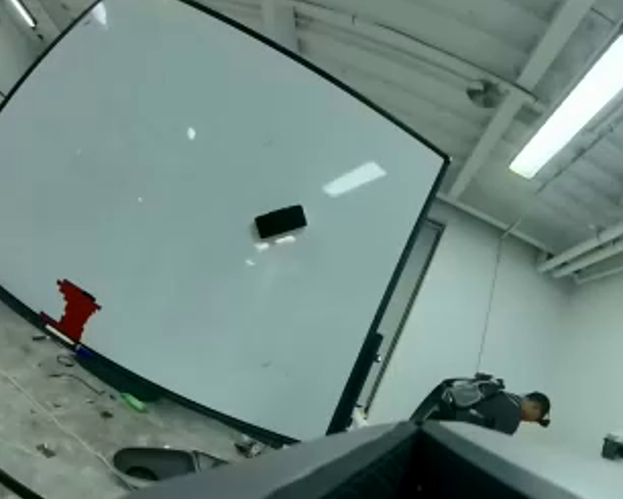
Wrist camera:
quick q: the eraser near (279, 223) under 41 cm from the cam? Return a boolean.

False

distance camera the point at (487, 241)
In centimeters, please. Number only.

246.7

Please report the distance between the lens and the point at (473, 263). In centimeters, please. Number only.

242.8

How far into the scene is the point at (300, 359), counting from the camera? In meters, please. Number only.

0.646

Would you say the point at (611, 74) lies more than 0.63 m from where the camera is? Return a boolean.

True

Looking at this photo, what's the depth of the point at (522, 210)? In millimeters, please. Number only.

2230

